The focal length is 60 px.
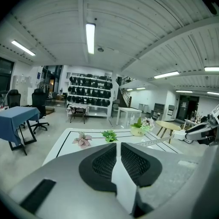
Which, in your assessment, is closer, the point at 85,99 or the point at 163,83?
the point at 85,99

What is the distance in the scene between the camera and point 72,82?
262.9 cm

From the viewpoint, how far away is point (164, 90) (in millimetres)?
3558

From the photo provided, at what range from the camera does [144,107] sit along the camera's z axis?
16.325ft

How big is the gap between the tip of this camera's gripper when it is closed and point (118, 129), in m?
0.51

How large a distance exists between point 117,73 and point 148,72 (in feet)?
5.80

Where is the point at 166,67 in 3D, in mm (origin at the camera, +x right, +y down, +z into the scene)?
(2407, -1899, 1887)

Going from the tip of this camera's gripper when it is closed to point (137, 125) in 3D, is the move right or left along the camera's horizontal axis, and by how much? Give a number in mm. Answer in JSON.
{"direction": "right", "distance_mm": 200}

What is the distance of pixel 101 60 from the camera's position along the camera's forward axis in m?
2.78

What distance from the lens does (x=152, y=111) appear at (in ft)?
13.98

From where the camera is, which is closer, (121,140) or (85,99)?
(121,140)

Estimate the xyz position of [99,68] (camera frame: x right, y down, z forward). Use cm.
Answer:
(-62.1, -230.0, 337.1)

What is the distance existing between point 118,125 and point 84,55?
3.30 meters

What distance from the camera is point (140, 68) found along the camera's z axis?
282.5cm

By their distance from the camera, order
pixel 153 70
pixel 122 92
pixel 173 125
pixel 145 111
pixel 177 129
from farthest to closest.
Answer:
1. pixel 122 92
2. pixel 145 111
3. pixel 153 70
4. pixel 173 125
5. pixel 177 129

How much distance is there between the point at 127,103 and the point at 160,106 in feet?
9.20

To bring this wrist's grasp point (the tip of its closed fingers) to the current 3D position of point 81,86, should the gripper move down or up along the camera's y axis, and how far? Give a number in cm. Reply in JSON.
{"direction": "up", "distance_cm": 110.5}

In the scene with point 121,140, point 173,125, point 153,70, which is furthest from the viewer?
point 153,70

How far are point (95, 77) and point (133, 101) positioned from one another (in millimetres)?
4610

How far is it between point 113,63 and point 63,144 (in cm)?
368.6

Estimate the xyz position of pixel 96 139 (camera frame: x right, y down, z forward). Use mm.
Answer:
(-93, 205, 419)

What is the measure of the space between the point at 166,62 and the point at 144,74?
1.80 metres

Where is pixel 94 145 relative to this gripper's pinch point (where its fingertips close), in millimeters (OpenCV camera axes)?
(-119, 160, 255)

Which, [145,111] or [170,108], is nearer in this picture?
[170,108]

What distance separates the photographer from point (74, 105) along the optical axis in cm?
244.3

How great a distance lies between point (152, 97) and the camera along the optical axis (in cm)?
443.3

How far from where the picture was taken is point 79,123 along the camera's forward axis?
241.7 centimetres
